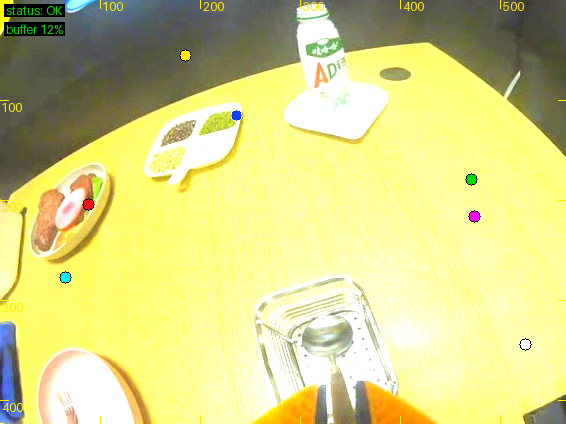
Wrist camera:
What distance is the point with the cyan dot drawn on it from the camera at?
0.424 m
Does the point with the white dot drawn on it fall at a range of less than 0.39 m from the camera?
yes
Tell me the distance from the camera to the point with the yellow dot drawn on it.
0.566 m
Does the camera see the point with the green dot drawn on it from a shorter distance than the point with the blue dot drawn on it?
yes
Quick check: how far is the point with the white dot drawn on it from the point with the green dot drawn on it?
0.219 m
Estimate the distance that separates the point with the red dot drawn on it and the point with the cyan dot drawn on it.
0.144 m
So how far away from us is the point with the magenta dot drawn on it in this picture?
0.300 m
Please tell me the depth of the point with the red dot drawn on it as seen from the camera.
0.489 m
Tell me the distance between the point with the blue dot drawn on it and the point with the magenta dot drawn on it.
0.407 m
